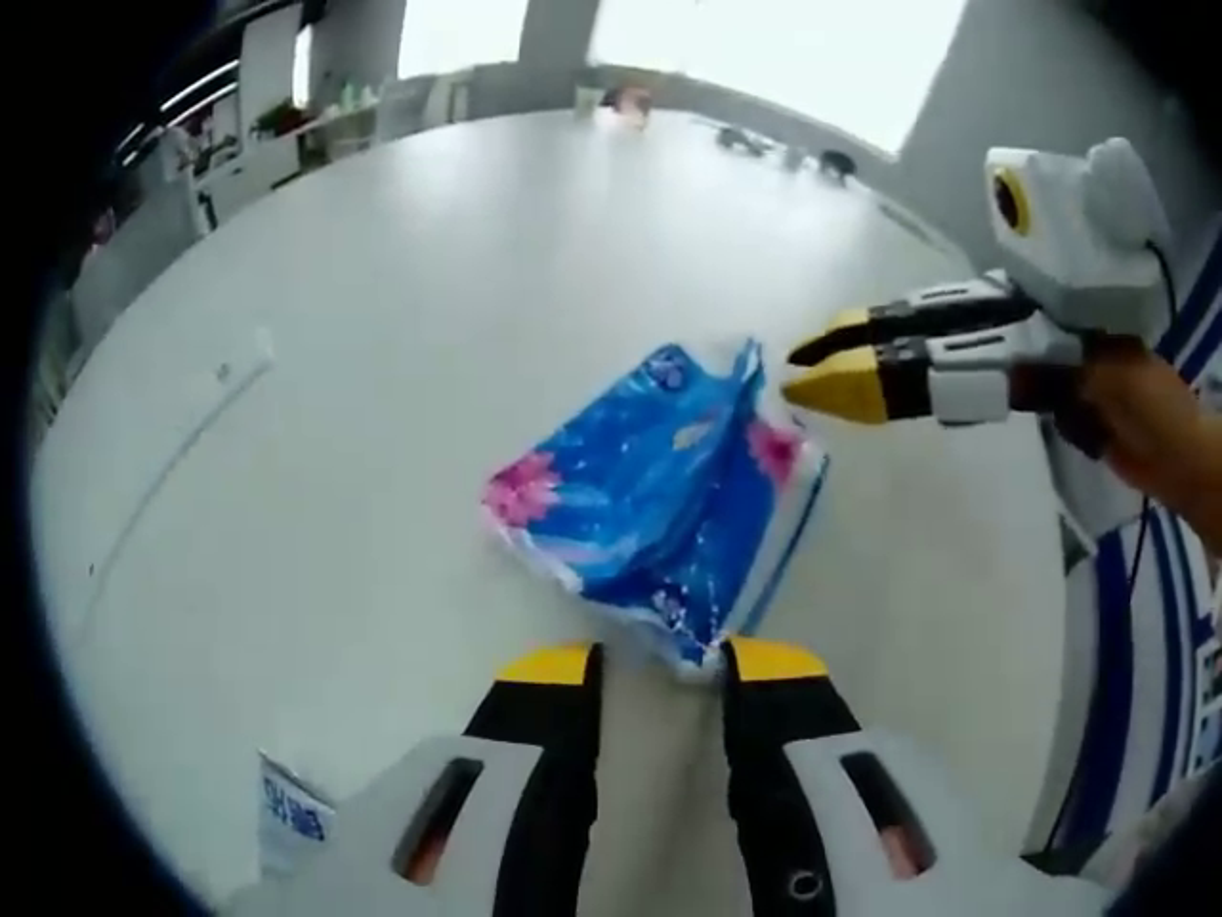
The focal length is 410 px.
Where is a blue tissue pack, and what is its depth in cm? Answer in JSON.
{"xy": [663, 505], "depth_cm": 14.0}
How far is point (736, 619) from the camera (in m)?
0.14
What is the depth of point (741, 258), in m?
0.32
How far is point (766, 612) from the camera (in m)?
0.15
